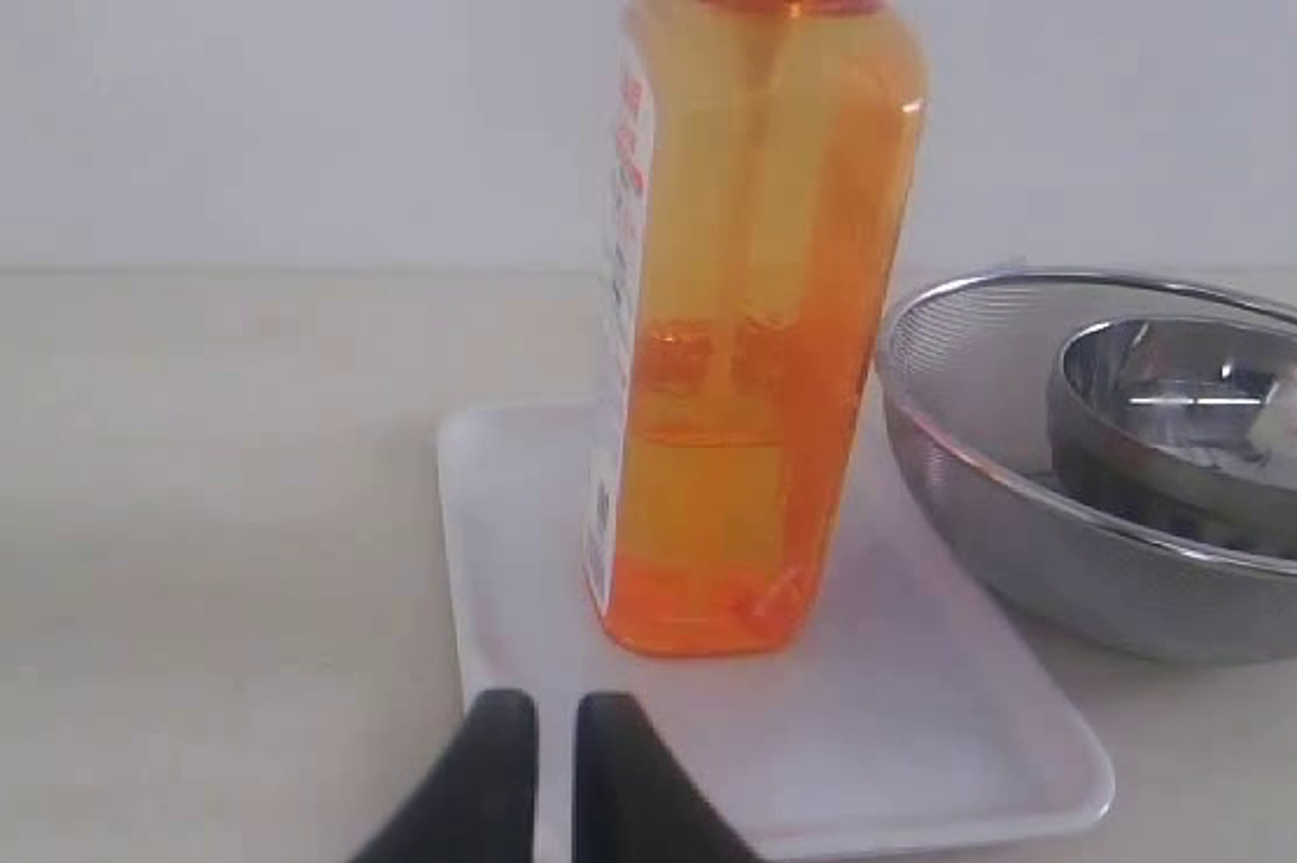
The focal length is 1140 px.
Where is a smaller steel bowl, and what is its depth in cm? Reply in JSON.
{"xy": [1186, 421], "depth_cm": 47.2}
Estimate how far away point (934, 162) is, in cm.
67.4
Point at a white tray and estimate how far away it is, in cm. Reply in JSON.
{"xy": [929, 726], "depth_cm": 37.7}
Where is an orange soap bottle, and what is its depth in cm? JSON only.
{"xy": [754, 351], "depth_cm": 33.0}
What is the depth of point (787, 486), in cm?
35.9
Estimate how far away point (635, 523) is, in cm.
36.5
